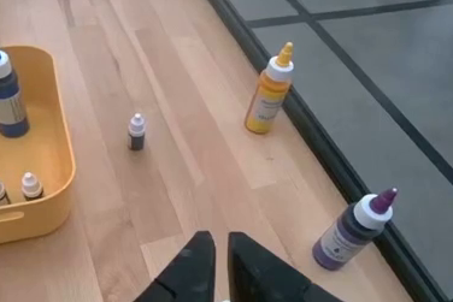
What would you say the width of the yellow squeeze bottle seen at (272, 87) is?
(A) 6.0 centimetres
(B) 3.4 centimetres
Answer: (B)
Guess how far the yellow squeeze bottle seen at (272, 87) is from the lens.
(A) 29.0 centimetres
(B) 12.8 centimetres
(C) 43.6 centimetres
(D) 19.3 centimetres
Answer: (C)
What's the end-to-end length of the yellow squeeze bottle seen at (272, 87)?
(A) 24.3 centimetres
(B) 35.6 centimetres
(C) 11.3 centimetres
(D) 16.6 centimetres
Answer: (C)
